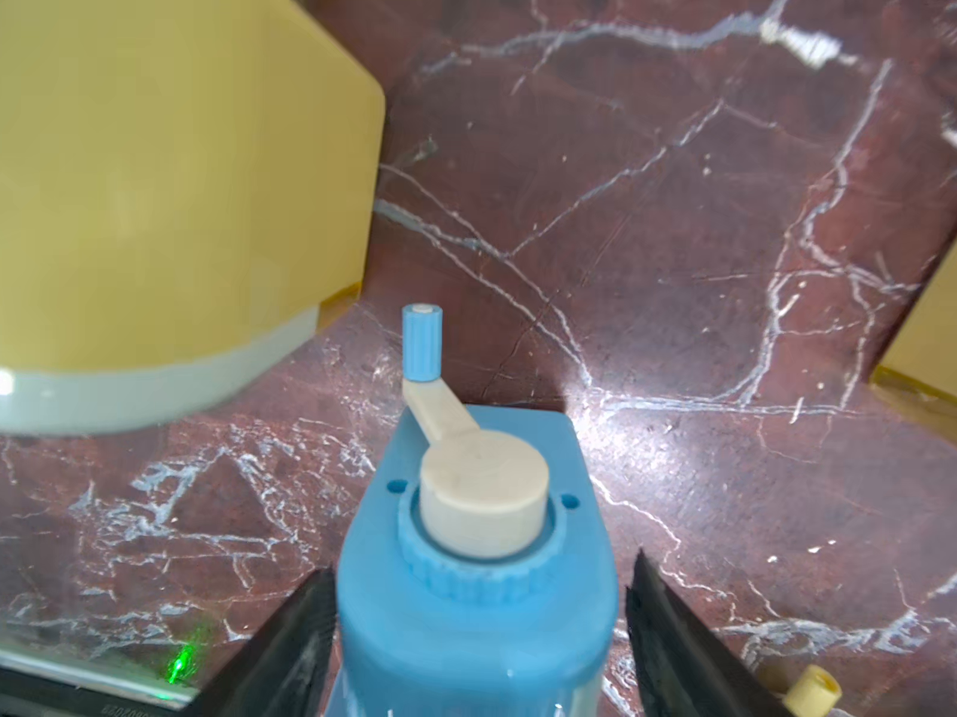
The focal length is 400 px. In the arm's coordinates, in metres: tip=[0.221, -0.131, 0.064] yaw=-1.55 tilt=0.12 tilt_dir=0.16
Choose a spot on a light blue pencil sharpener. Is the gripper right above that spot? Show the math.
Light blue pencil sharpener: at (478, 598)
Where the gripper would land: (482, 451)
Offset right in the image: about 0.000 m
Offset up in the image: about 0.020 m (as if seen from straight overhead; perspective puts the point's pixel below the landing spot)
Image right, in the arm's axes = (cos(yaw), sin(yaw)) = (cos(-1.55), sin(-1.55)) = (0.021, -1.000)
Image up, in the arm's axes = (-sin(yaw), cos(yaw)) = (1.000, 0.021)
Move = offset right * image right + offset up * image up = 0.000 * (0.021, -1.000) + 0.020 * (1.000, 0.021) = (0.020, 0.000) m
New position = tip + move = (0.221, -0.131) + (0.020, 0.000) = (0.241, -0.131) m
Distance to move = sqrt(0.020^2 + 0.000^2) = 0.02000 m
Lined up (within 0.02 m)? 0.02000 >= 0.02, so no
